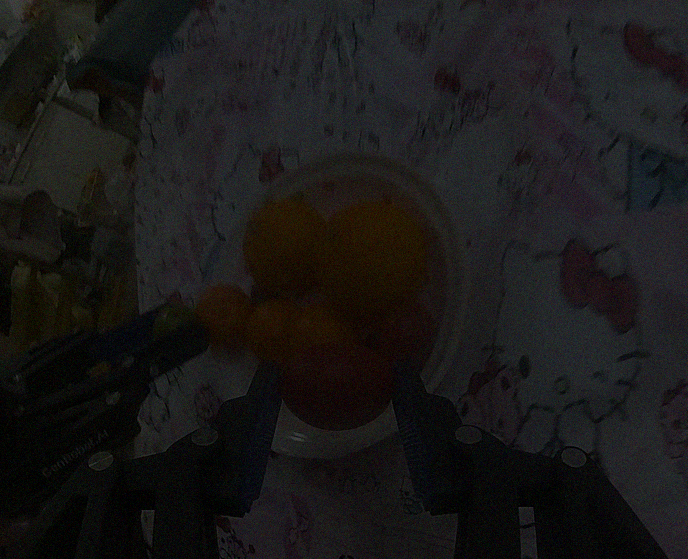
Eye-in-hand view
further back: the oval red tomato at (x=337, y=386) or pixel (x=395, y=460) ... Pixel (x=395, y=460)
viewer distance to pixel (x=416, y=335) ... 0.17 m
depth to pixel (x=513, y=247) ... 0.16 m
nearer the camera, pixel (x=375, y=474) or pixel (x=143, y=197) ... Pixel (x=375, y=474)
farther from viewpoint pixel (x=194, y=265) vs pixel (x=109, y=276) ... Pixel (x=109, y=276)
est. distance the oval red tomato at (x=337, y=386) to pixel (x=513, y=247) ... 0.11 m
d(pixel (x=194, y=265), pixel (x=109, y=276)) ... 1.74 m
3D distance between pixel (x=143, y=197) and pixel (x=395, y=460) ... 0.44 m
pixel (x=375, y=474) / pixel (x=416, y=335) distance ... 0.09 m
